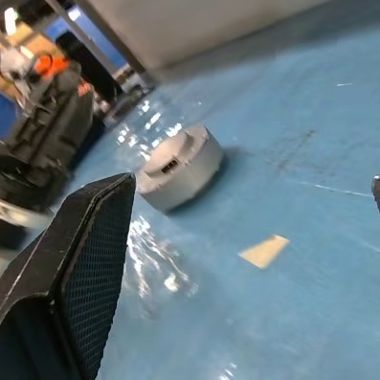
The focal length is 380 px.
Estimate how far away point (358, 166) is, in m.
0.261
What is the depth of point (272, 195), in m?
0.302
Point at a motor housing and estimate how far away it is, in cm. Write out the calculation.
Position in the image: (181, 165)
Edge pixels: (146, 201), (211, 136)
Apparent size = sqrt((211 - 146)^2 + (201 - 136)^2) = 92 px
Actual size: about 9.2 cm
Distance from the camera = focal length * actual size / apparent size = 380 * 9.2 / 92 = 38.0 cm
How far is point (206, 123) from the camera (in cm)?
53.4
